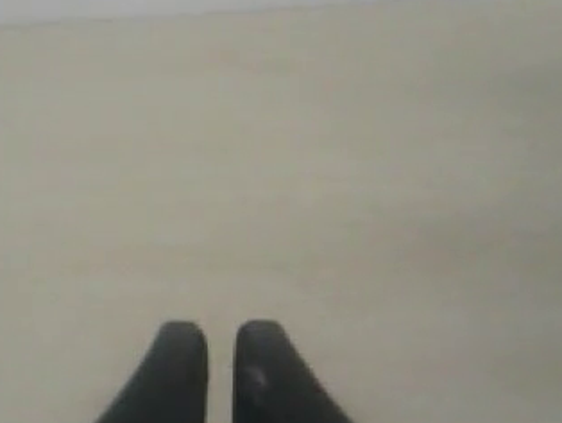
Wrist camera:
Prompt: So how much further back is pixel (x=49, y=110) than pixel (x=242, y=255), then?
Response: 13.0 centimetres

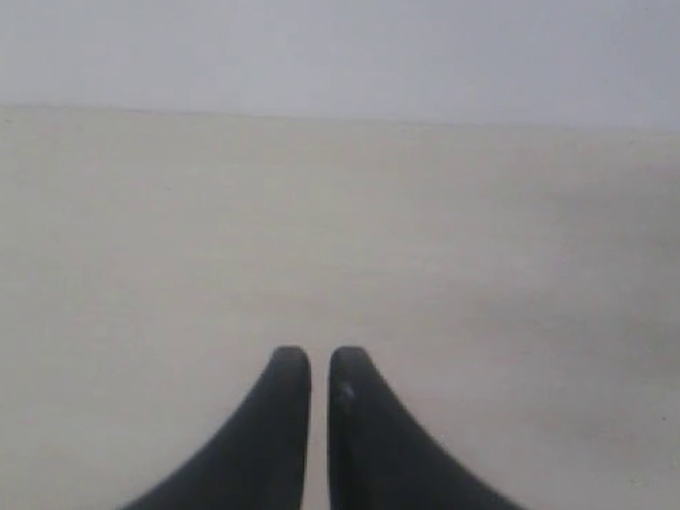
Prompt: So how much further back is pixel (x=638, y=160) than pixel (x=195, y=442), then?
Response: 25.2 centimetres

